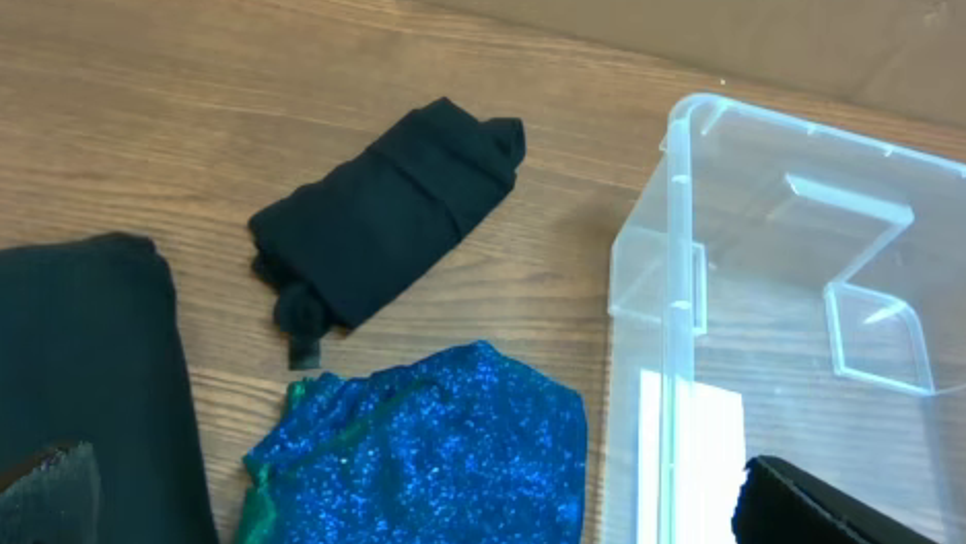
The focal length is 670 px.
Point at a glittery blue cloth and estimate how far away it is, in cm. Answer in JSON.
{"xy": [415, 505], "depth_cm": 32.3}
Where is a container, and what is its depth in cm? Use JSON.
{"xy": [839, 285], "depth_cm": 50.3}
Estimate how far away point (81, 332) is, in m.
0.353
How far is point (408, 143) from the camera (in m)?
0.471
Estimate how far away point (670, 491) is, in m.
0.283
